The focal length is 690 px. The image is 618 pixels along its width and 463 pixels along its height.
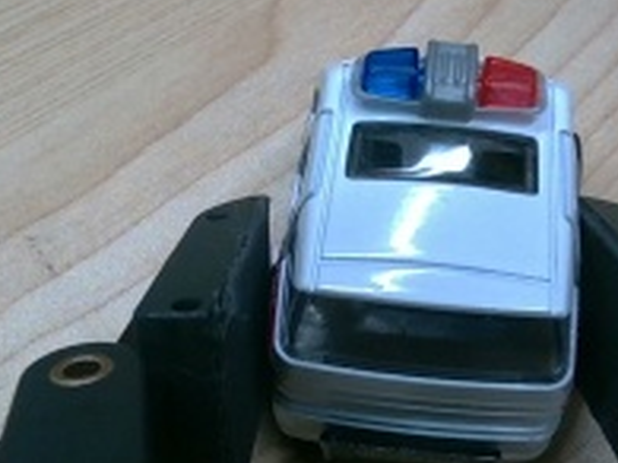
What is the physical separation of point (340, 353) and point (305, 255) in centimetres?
1.2

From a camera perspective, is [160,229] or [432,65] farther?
[160,229]

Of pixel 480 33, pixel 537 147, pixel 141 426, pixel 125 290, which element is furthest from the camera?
pixel 480 33

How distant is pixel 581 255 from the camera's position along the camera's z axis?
0.09m

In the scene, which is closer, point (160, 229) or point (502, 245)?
point (502, 245)

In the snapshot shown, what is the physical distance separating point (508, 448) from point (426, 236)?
0.03m

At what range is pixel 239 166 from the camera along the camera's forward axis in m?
0.13

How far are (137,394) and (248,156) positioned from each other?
66 mm

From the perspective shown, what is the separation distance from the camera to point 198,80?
13.7cm

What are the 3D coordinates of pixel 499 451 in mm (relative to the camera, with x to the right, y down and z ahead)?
(24, 27, 82)

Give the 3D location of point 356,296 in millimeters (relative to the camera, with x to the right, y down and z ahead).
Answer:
(6, 7, 79)

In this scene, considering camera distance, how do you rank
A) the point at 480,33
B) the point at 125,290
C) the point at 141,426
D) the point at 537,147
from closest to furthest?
the point at 141,426
the point at 537,147
the point at 125,290
the point at 480,33

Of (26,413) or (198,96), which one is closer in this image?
(26,413)

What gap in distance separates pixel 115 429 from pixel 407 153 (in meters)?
0.05

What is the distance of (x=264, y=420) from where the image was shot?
9.6 cm

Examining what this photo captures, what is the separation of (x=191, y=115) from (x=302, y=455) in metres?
0.07

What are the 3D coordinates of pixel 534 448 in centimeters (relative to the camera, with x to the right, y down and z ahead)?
(2.8, 2.7, 8.1)

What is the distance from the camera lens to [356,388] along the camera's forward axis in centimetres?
8.0

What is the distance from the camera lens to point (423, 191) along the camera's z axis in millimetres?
86

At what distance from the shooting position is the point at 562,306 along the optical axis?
77mm

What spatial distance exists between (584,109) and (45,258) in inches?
3.92

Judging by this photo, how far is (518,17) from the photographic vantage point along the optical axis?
0.14 meters

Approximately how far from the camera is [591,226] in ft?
0.29
